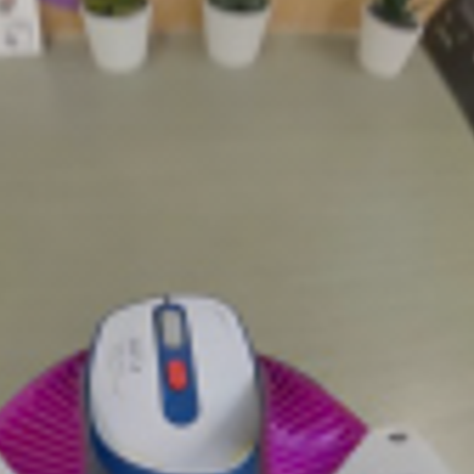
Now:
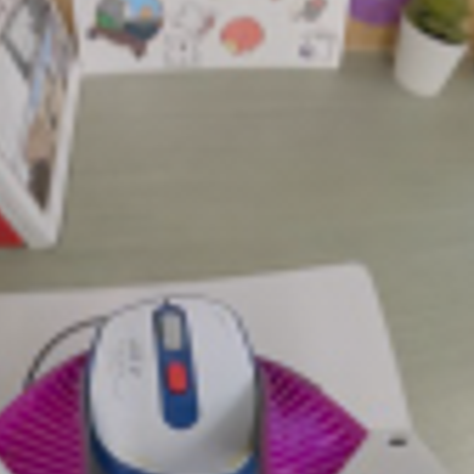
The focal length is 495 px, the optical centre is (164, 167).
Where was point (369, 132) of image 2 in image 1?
[36, 105]
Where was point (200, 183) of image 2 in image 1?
out of view
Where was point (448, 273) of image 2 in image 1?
[41, 225]
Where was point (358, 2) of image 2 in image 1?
out of view
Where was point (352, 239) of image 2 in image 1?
out of view
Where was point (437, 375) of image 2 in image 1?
out of view
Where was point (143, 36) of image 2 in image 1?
out of view
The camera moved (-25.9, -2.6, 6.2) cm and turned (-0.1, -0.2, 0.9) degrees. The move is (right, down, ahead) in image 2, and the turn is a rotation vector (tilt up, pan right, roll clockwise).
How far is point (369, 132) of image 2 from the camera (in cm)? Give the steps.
Same point in image 1: (36, 105)
Lens distortion: too large to triangulate
Depth ≈ 34.3 cm
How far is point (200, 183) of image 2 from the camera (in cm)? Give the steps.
Same point in image 1: out of view, so can't triangulate
Depth ≈ 31.6 cm
